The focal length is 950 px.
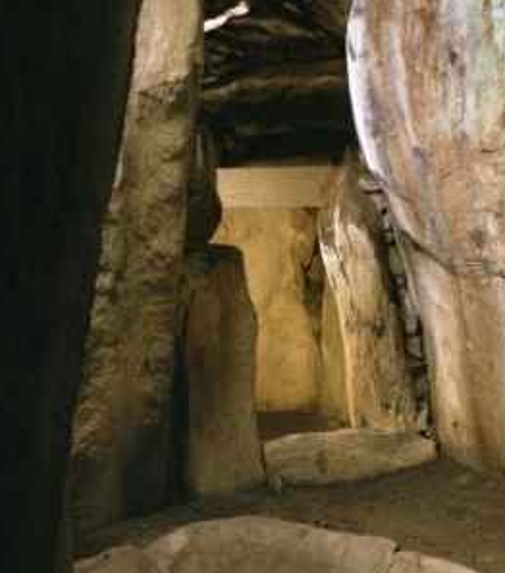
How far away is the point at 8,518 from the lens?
44.7 inches

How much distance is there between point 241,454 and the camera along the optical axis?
4117 mm

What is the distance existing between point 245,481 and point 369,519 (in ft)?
1.89

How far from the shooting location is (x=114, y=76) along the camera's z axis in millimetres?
1392

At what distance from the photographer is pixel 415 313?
17.7 feet

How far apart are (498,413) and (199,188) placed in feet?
5.50

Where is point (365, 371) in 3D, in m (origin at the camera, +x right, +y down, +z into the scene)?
(0.71, 0.53, 5.93)

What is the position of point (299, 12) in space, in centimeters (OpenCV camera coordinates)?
(29, -163, 576)

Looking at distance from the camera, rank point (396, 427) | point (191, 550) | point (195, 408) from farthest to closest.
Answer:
1. point (396, 427)
2. point (195, 408)
3. point (191, 550)

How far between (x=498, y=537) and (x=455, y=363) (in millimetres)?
1171

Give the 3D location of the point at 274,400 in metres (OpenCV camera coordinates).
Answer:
(0.24, 1.22, 10.15)

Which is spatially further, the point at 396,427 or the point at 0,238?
the point at 396,427

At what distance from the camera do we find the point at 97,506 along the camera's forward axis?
11.2ft

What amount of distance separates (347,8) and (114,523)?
317 cm

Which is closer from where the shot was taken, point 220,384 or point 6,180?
point 6,180

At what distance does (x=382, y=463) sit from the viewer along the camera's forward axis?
15.3 ft

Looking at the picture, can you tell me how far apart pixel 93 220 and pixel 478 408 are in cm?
332

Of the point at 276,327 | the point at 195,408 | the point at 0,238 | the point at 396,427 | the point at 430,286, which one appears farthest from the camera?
the point at 276,327

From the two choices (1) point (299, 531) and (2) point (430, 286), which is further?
(2) point (430, 286)

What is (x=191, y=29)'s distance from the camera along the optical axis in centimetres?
364

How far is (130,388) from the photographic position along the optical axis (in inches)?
139

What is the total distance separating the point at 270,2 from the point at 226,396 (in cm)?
270

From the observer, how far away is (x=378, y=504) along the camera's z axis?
4.11 meters
